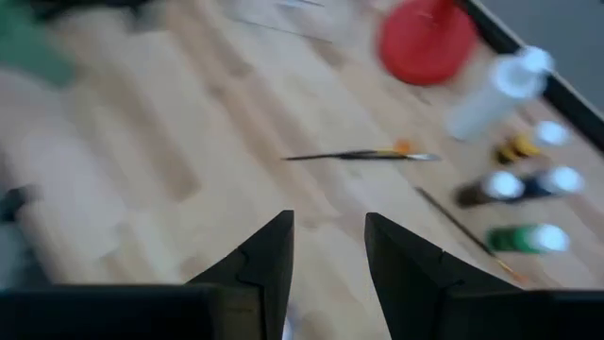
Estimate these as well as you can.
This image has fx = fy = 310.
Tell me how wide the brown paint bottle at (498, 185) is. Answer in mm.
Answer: roughly 29 mm
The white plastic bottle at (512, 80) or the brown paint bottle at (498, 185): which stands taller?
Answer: the white plastic bottle
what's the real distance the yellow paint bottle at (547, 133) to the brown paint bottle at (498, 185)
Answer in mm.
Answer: roughly 84 mm
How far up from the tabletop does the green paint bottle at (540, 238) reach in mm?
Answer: roughly 100 mm
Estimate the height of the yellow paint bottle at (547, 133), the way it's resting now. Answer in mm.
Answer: roughly 100 mm
